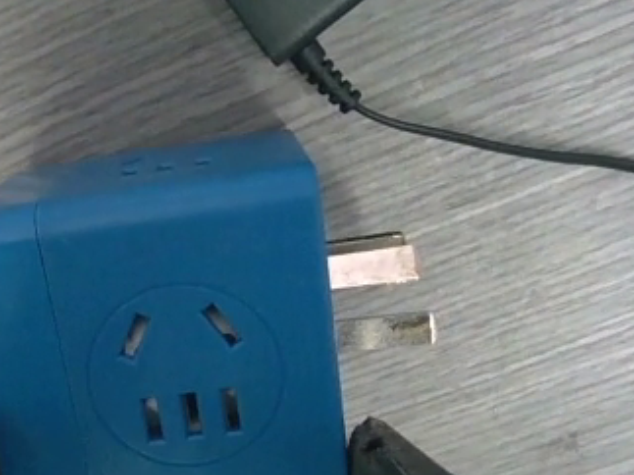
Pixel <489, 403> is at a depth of 0.20 m.
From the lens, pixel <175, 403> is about 0.13 m away.
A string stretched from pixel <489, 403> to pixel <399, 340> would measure 0.03 m.
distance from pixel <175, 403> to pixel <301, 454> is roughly 0.02 m
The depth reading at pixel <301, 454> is 0.14 m.
